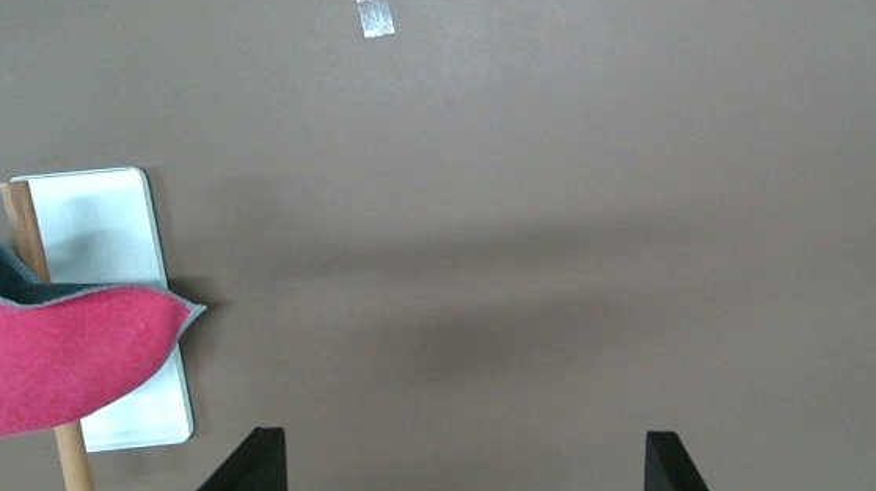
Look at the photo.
relative position of the wooden stick at pixel (73, 490) wrt fingertips in gripper coords
Answer: Estimate: 294 millimeters to the left, 155 millimeters down and 245 millimeters forward.
Does the cloth at pixel (79, 353) appear on the left or right relative to the tool tip?
Answer: Left, that's it.
Teleop check — nudging the hand 100 millimeters forward, would it still be short of the cloth at pixel (79, 353)?
Answer: Yes.
